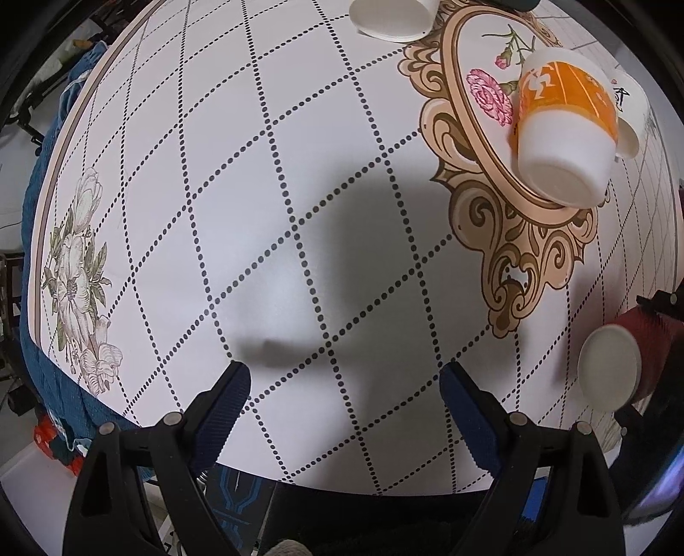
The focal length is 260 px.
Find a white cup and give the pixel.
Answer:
(393, 19)

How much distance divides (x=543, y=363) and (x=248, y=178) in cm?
33.8

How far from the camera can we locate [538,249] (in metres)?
0.202

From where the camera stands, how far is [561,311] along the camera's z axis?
209mm

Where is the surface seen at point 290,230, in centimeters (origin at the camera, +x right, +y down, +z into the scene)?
(-4.1, -4.5, 19.5)

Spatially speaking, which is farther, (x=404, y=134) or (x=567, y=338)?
(x=567, y=338)

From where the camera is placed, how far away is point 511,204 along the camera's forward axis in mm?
197

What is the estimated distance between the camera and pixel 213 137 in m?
0.184

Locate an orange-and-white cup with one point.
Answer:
(564,124)

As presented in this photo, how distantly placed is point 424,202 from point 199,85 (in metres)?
0.255

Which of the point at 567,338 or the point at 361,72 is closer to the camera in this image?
the point at 361,72

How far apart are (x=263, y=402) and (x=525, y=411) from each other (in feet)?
0.912

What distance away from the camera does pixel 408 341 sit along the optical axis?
0.206 metres

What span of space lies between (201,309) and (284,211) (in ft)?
0.351

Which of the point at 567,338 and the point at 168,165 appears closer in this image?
the point at 168,165

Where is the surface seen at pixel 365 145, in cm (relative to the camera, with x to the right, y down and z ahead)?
(1.8, -11.8, 19.0)

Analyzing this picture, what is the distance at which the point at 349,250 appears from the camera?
0.198m

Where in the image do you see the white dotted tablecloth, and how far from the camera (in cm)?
[265,213], 19.3 cm

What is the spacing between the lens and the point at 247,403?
0.208 m

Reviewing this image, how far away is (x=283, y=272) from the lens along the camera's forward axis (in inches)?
7.79
